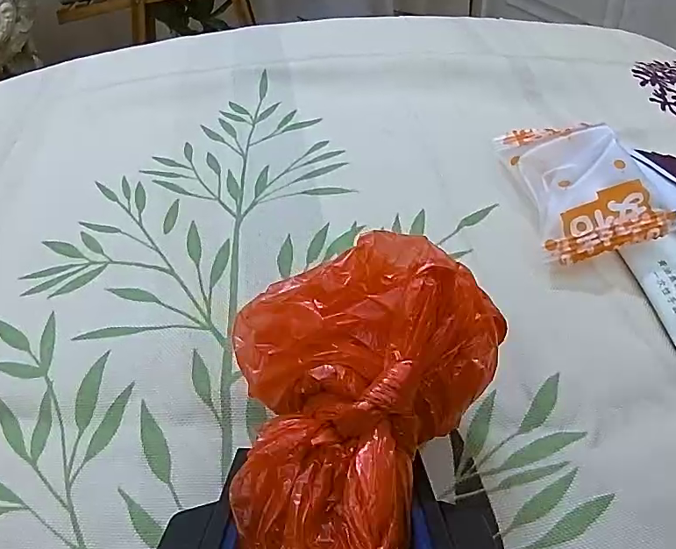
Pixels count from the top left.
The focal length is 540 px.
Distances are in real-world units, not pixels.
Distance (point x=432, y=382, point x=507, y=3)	82.2 inches
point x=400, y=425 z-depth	3.8 inches
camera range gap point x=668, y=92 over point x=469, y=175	2.8 inches
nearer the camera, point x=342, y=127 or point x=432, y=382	point x=432, y=382
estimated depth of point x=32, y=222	8.0 inches
